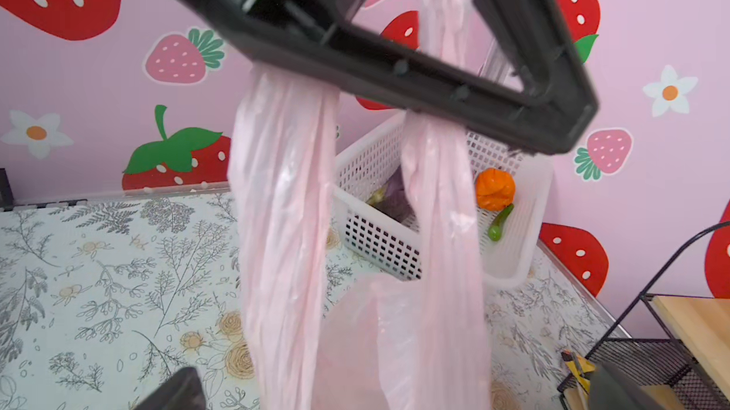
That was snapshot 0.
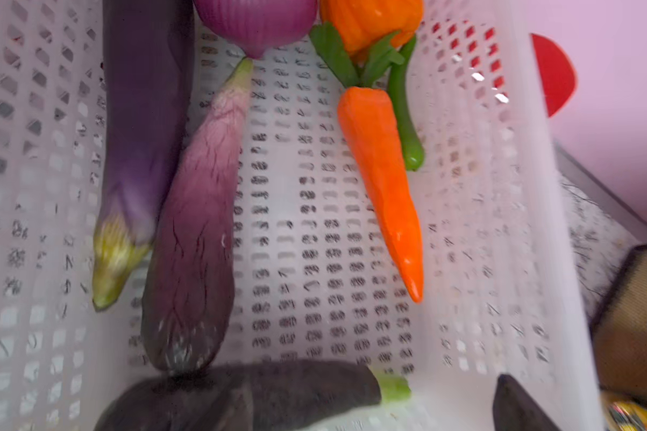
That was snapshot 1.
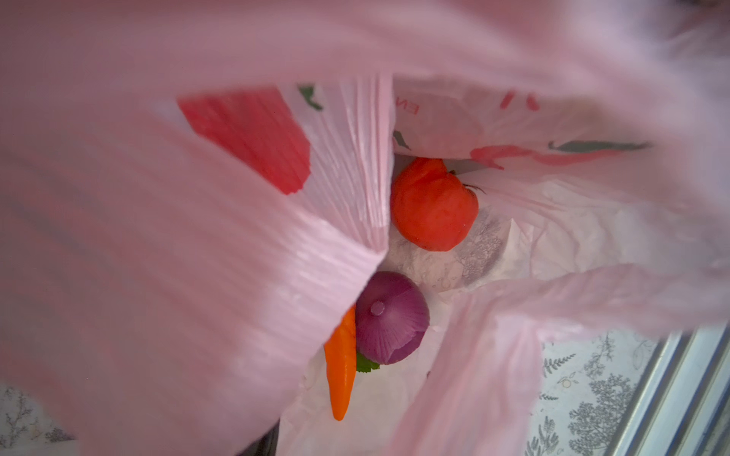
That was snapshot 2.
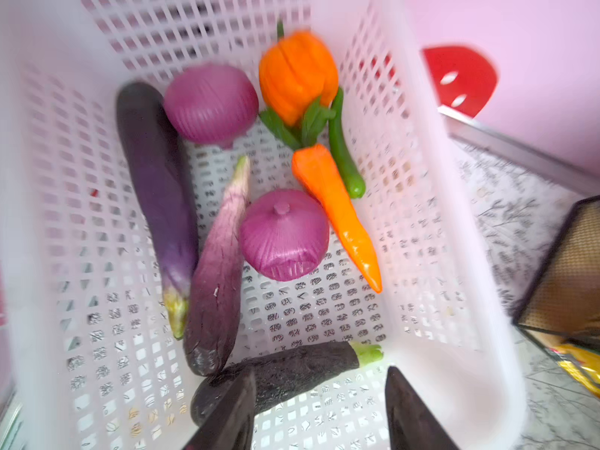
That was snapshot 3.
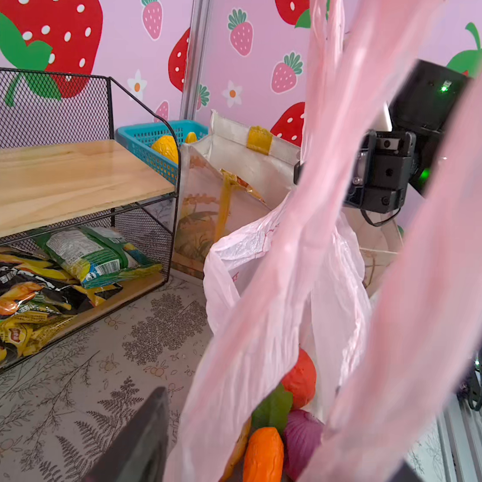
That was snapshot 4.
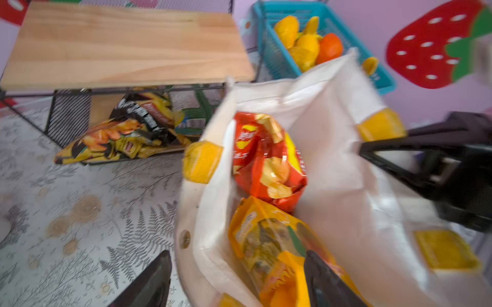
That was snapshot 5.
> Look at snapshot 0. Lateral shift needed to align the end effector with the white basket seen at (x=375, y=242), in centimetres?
left: 2.1 centimeters
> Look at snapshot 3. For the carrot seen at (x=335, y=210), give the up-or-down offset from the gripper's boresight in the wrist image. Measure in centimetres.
up: 0.7 centimeters
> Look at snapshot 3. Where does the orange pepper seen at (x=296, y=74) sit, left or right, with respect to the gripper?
left
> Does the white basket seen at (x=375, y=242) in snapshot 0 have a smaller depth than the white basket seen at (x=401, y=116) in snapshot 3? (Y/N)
N
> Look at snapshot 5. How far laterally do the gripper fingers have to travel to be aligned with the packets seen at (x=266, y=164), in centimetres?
right: 3.9 centimeters
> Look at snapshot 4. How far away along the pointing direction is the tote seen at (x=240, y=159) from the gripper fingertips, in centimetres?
43.2 centimeters
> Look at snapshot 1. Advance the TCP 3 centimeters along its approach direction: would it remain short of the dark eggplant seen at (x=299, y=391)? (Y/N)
Y
